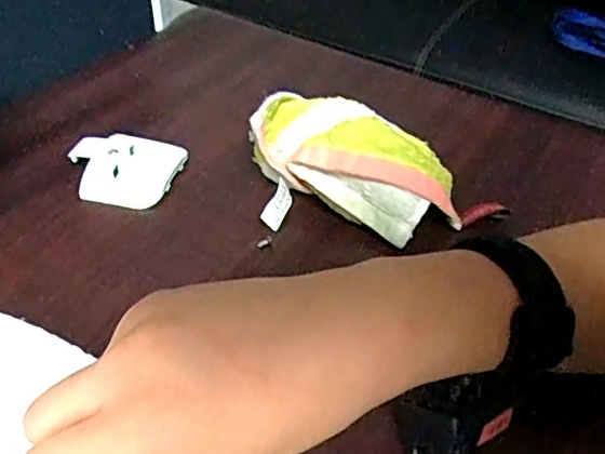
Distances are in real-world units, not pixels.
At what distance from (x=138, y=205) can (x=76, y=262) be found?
6.4 centimetres

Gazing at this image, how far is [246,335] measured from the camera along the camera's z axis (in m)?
0.21

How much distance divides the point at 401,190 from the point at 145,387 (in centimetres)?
26.6

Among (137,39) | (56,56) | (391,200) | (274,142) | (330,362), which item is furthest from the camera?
(137,39)

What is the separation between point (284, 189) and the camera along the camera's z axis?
1.500ft

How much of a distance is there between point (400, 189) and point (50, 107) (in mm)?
320

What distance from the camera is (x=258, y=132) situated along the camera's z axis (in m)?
0.44

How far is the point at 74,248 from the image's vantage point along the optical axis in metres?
0.43

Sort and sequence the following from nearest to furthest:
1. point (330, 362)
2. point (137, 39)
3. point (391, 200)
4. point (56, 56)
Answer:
point (330, 362), point (391, 200), point (56, 56), point (137, 39)

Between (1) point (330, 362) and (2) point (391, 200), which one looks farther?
(2) point (391, 200)

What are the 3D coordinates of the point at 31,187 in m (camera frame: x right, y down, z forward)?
(-0.205, -0.030, 0.488)

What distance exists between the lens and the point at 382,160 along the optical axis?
428 millimetres

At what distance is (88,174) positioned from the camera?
47.3cm

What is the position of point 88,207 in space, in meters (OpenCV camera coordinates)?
(-0.155, -0.014, 0.467)

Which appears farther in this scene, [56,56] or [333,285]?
[56,56]

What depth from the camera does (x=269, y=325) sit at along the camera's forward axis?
0.714 feet

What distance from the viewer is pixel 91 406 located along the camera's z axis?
20.2cm

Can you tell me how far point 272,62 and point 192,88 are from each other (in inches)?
3.37

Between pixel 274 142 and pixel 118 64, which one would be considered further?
pixel 118 64

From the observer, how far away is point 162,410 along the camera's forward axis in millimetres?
193

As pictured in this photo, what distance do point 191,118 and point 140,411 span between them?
0.39 meters

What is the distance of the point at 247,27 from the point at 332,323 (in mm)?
546

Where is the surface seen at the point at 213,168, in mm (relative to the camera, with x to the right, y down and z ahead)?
(-69, -46, 500)
